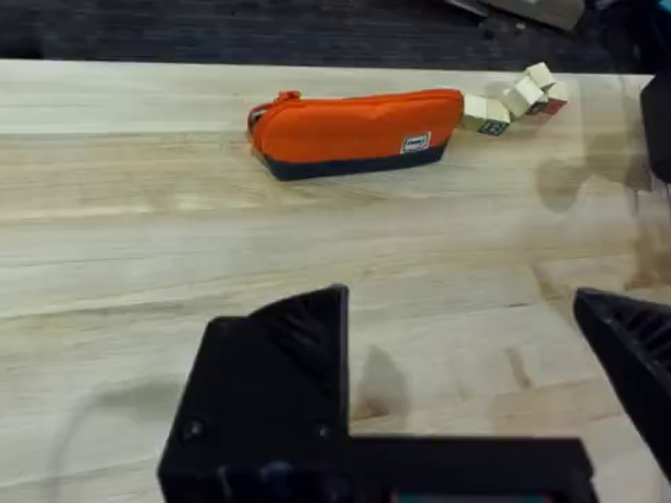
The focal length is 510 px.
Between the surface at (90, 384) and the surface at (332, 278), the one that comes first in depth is the surface at (90, 384).
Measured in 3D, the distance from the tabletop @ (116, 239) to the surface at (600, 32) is 223.5 centimeters.
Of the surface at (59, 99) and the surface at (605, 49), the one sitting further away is the surface at (605, 49).
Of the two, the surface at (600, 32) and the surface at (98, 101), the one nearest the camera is the surface at (98, 101).
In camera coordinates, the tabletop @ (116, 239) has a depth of 49.6 centimeters.
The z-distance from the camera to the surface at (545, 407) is 53.3 centimeters.
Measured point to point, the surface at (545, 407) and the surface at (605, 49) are 201.4 centimeters apart.
